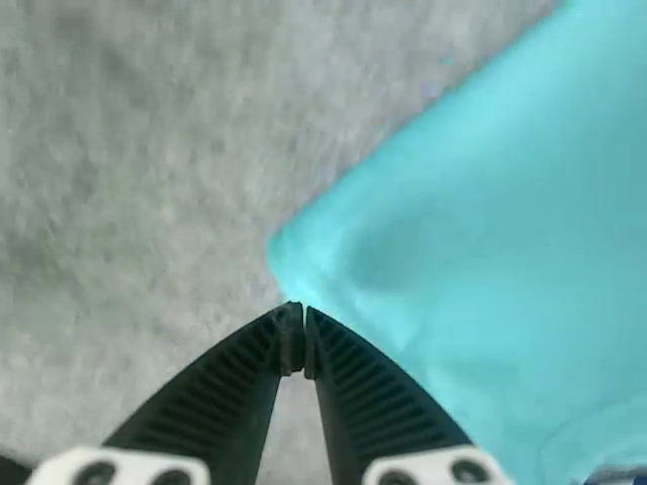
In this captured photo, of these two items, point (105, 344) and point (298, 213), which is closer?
point (298, 213)

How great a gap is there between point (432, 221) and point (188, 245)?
91 mm

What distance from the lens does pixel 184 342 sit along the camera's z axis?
19.7 centimetres

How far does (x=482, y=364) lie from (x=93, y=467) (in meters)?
0.162

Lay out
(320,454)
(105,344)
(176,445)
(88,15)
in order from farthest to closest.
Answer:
1. (320,454)
2. (105,344)
3. (88,15)
4. (176,445)

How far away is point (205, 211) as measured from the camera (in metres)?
0.166

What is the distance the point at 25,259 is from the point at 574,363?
0.228 meters

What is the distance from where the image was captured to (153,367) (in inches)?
8.09

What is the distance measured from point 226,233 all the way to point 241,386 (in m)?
0.083

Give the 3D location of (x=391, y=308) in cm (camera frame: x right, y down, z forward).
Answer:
(2.3, 2.6, 17.7)

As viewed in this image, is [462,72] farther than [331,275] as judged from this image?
No

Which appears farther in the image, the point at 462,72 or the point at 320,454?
the point at 320,454

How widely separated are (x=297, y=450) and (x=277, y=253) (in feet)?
0.380

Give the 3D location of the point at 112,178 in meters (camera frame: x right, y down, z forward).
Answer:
(-0.077, -0.023, 0.161)

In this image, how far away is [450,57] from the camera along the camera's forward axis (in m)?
0.136

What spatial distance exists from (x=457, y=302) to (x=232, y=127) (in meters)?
0.107

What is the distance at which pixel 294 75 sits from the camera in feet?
0.460

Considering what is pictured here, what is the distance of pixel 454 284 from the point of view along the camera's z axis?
0.176 meters

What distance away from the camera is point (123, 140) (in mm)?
154

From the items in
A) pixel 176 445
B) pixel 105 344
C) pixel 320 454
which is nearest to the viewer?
pixel 176 445

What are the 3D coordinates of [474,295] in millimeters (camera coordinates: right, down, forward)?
(55, 21, 179)

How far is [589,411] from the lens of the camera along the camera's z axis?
8.18 inches

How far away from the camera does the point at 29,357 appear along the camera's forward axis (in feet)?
0.675
